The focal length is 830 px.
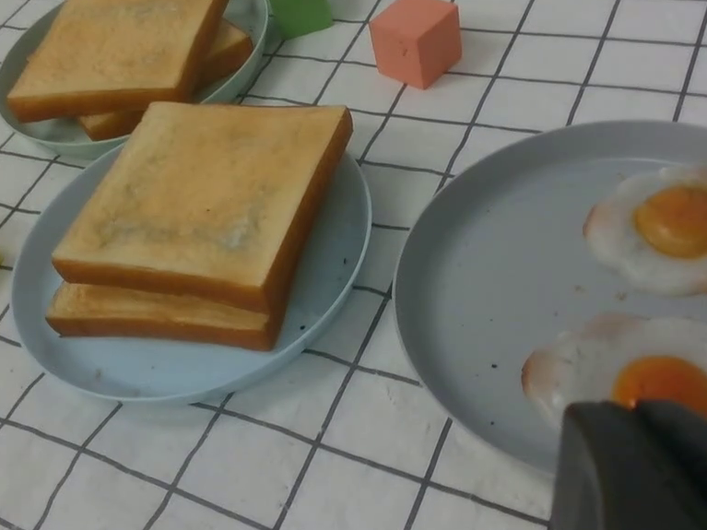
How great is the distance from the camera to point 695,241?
0.363 meters

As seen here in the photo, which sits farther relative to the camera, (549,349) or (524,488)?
(549,349)

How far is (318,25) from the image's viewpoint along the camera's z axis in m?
0.533

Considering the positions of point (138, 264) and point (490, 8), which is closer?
point (138, 264)

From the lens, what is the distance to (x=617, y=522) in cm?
8.2

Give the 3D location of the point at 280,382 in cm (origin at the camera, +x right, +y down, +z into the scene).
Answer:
(-3.2, 5.2, 36.8)

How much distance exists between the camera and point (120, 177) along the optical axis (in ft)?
1.363

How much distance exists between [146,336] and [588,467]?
33.0cm

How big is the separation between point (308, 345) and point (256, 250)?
1.89 inches

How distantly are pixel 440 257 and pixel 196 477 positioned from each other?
5.78 inches

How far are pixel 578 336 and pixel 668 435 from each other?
25.4 centimetres

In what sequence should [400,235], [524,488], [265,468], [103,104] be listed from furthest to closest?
[103,104]
[400,235]
[265,468]
[524,488]

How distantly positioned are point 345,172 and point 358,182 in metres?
0.013

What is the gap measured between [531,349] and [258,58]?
0.261m

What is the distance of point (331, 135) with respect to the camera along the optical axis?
15.67 inches

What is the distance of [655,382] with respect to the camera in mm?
322

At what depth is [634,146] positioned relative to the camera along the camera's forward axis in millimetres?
404

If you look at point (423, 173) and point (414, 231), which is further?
point (423, 173)

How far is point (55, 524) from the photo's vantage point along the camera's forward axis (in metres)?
0.344

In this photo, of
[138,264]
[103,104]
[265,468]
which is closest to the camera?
[265,468]

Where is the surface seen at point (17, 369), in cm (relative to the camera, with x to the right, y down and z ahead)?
(-16.6, 5.2, 40.5)

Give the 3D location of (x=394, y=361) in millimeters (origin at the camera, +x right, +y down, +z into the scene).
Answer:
(17, 42, 365)

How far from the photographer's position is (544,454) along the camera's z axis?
322 millimetres
